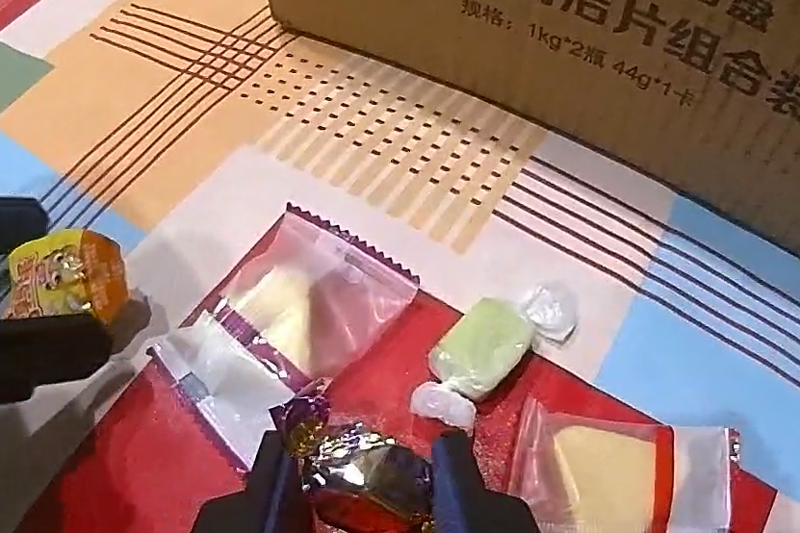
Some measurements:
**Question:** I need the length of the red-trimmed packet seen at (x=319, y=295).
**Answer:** 2.4 in

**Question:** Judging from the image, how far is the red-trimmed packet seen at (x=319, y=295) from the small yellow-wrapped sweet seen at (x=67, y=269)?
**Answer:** 2.6 in

